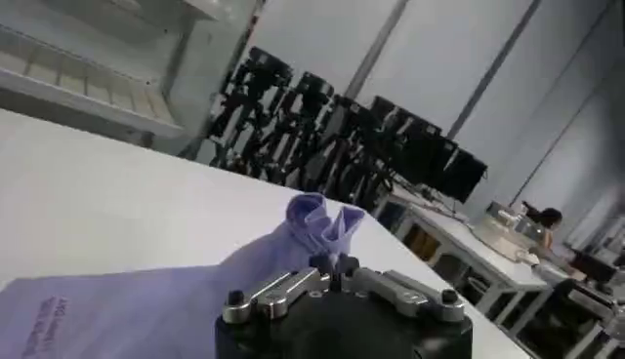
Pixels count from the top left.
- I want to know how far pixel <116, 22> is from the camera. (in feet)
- ~3.4 ft.
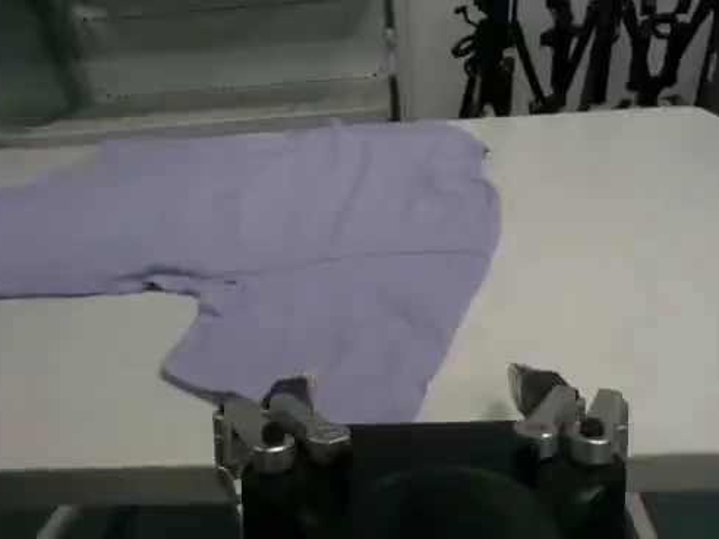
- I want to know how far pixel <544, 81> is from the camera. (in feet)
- ~4.7 ft.
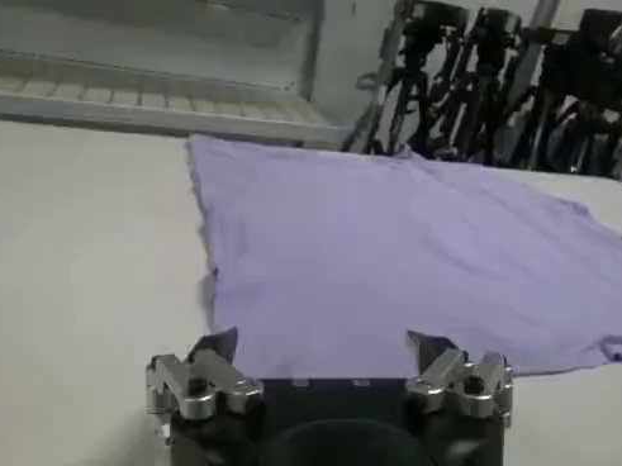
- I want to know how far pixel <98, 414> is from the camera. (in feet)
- ~0.6 ft.
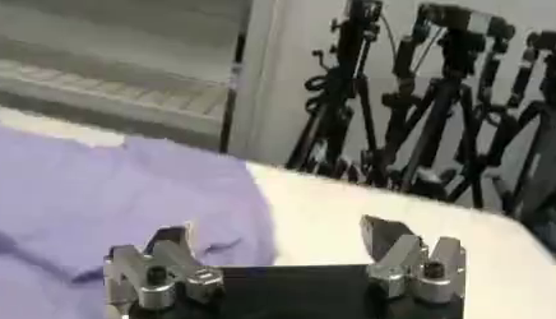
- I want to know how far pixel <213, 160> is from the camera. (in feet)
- ~1.9 ft.
